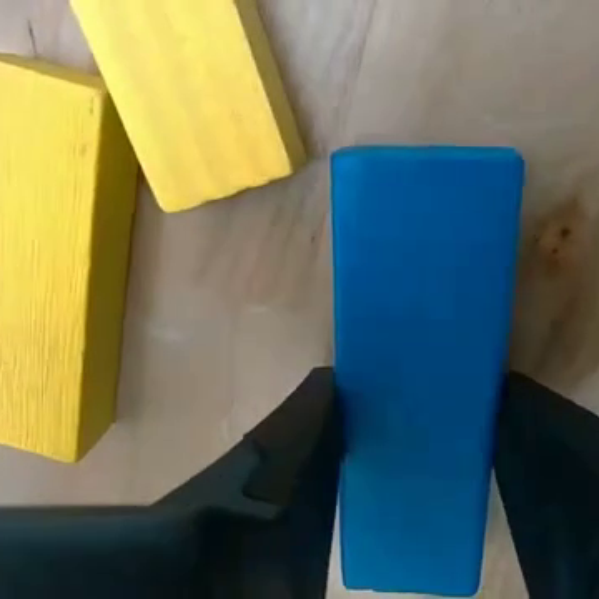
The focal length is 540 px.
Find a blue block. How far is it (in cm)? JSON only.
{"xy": [425, 200], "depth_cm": 8.2}
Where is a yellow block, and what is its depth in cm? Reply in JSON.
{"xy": [47, 160], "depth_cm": 8.5}
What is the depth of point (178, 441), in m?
0.12
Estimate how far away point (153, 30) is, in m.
0.08
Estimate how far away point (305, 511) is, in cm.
6.9
